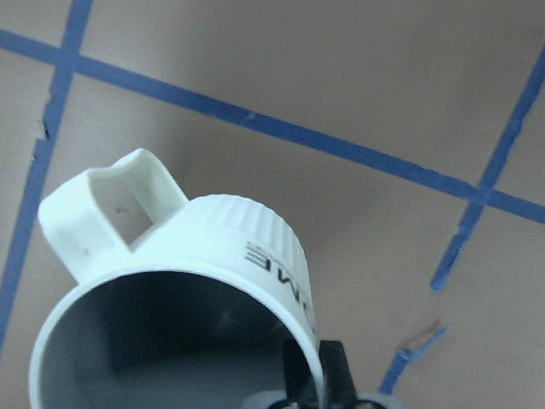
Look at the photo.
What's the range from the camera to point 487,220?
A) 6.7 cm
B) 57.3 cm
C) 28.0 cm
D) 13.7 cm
C)
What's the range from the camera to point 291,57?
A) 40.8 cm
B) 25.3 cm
B)
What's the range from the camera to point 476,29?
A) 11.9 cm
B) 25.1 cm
B)
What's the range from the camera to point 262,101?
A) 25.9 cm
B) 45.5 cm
A)
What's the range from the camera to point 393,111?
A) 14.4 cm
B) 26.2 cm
B)
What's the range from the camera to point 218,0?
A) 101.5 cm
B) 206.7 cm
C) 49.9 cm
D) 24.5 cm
D)
